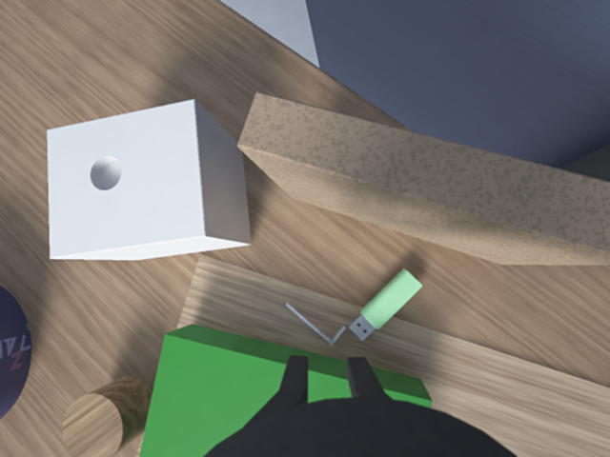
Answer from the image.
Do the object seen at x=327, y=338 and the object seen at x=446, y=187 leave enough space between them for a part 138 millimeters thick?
no
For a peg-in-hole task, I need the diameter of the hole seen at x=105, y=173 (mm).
19 millimeters
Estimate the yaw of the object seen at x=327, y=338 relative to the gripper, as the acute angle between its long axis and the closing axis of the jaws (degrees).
37°
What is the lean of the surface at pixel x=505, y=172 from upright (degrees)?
90°
